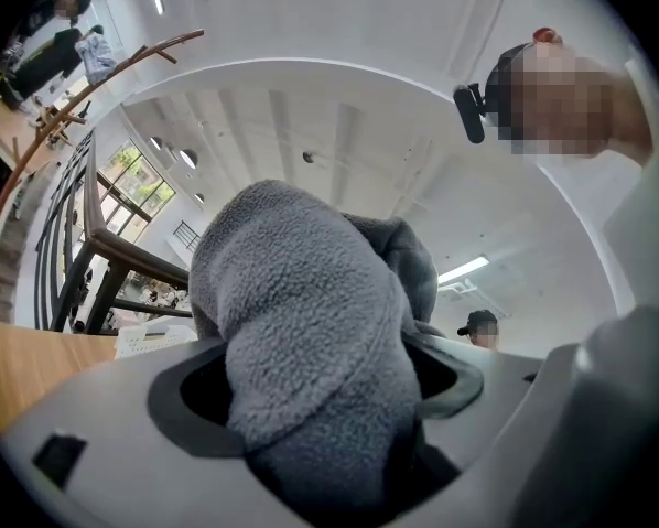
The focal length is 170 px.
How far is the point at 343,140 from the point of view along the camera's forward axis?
217.0 centimetres

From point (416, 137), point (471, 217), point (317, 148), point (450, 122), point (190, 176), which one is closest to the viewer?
point (450, 122)

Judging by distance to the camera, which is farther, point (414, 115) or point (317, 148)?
point (317, 148)

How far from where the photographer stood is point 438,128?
48.97 inches

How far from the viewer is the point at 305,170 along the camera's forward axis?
3345 millimetres

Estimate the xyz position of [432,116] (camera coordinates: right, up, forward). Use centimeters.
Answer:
(106.3, 147.7, 116.8)

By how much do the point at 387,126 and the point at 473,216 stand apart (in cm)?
168.2

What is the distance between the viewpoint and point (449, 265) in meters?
3.026

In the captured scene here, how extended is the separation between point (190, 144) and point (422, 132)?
6147 millimetres

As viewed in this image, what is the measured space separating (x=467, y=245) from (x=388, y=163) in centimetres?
187.5

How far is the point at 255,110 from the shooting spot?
7.434ft

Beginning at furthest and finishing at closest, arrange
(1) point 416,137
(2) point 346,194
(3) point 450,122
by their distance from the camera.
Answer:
(2) point 346,194 > (1) point 416,137 > (3) point 450,122

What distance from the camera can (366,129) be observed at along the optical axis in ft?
5.939

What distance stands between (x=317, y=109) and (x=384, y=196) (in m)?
1.784

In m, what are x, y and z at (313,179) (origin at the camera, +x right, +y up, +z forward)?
(-0.354, 1.919, 3.469)

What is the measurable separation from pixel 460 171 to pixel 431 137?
0.526 metres

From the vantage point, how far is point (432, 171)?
174.1cm

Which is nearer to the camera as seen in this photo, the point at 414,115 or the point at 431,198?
the point at 414,115

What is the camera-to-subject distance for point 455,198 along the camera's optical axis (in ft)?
6.064

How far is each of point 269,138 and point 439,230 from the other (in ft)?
12.387

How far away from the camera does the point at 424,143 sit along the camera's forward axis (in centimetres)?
149.9

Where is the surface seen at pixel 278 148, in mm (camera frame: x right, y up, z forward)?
(-1109, 2524, 3058)

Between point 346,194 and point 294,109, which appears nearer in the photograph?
point 294,109
